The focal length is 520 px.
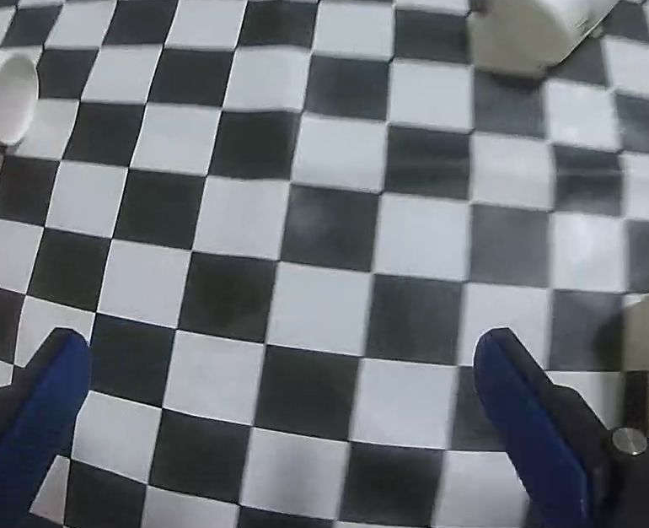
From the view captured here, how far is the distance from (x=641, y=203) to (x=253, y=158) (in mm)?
211

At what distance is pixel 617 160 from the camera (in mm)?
247

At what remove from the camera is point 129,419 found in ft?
0.757

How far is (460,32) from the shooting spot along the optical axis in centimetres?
26.7

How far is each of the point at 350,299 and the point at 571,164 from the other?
136mm

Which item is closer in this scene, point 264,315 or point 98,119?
point 264,315

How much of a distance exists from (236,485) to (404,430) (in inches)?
3.16

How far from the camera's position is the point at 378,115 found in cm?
25.8

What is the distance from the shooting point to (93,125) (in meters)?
0.265

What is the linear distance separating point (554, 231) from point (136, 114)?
230 millimetres

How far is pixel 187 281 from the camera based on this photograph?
0.245m

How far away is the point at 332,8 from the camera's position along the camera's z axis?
274mm

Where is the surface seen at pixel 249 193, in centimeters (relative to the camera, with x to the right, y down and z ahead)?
(-3.7, -3.4, 25.2)

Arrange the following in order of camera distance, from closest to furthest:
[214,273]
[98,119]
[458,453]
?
[458,453], [214,273], [98,119]

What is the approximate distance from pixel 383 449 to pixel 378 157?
0.140 m

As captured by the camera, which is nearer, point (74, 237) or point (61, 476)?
point (61, 476)

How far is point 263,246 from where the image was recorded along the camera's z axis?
0.809ft

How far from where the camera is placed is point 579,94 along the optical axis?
0.842ft

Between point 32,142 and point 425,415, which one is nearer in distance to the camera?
point 425,415

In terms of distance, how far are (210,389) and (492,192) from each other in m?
0.165

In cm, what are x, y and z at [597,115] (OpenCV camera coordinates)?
(15.5, -7.7, 25.3)

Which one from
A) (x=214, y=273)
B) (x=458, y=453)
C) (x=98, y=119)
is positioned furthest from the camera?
(x=98, y=119)

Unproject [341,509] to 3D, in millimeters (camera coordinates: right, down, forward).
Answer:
(10, 113, 220)
